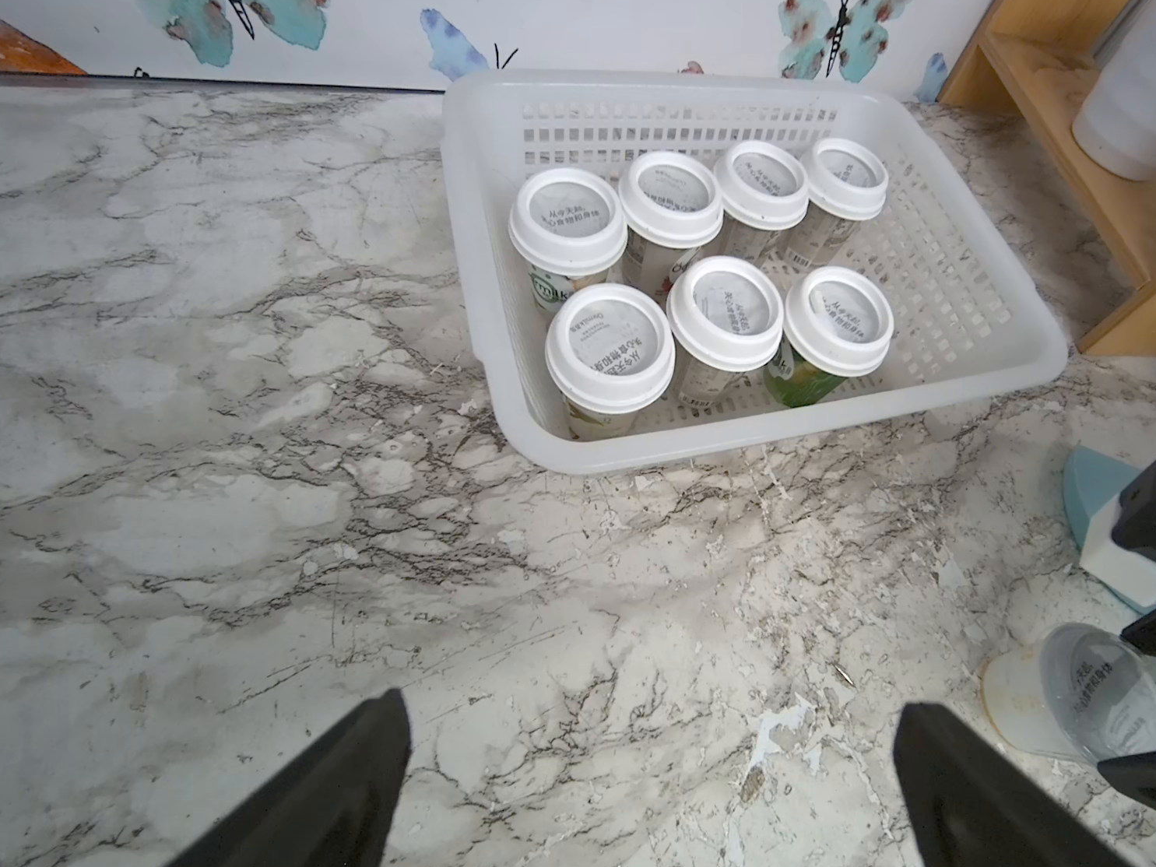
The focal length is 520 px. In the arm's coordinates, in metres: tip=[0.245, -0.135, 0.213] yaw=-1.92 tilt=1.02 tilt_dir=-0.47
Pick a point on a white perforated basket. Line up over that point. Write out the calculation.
White perforated basket: at (981, 344)
Spot straight below the gripper: (567, 752)
Error right in the picture ≈ 0.243 m
Error up in the picture ≈ 0.215 m
Picture right, in the arm's axes = (cos(yaw), sin(yaw)) = (cos(-1.92), sin(-1.92)) = (-0.342, -0.940)
Picture up, in the arm's axes = (-sin(yaw), cos(yaw)) = (0.940, -0.342)
Move = error right × picture right + error up × picture up = 0.243 × (-0.342, -0.940) + 0.215 × (0.940, -0.342) = (0.119, -0.302) m
Goal = tip + move = (0.245, -0.135) + (0.119, -0.302) = (0.364, -0.437) m
Distance to move = √(0.119² + (-0.302)²) = 0.325 m
Already lined up (within 0.02 m)? 0.325 ≥ 0.02, so no
